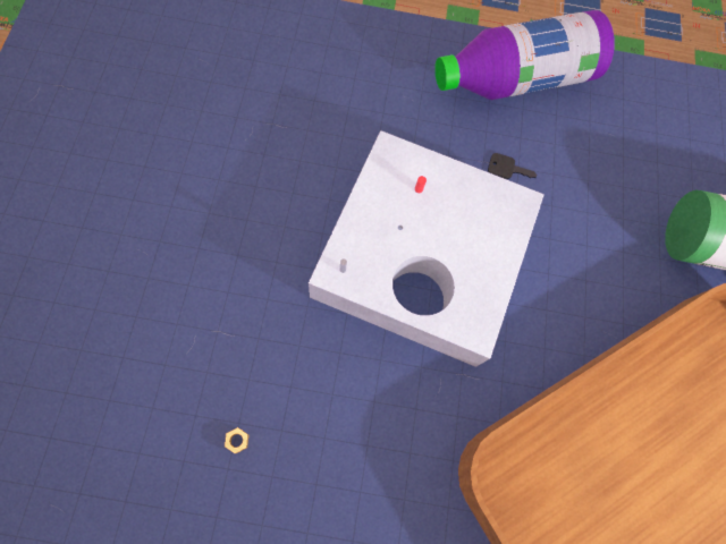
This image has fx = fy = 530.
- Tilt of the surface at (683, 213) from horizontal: 90°
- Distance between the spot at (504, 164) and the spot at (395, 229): 14.6 centimeters
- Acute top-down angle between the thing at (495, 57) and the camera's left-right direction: 15°
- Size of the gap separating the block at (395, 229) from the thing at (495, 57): 7.5 centimeters
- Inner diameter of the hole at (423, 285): 5.0 centimeters
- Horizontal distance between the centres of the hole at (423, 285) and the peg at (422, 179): 8.5 centimeters
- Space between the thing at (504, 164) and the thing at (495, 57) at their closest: 5.2 centimeters
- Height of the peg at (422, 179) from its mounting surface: 1.7 centimeters
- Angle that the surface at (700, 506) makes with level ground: 0°
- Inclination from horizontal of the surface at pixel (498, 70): 55°
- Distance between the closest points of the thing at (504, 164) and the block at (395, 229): 2.6 centimeters
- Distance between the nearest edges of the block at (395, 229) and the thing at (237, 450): 11.9 centimeters
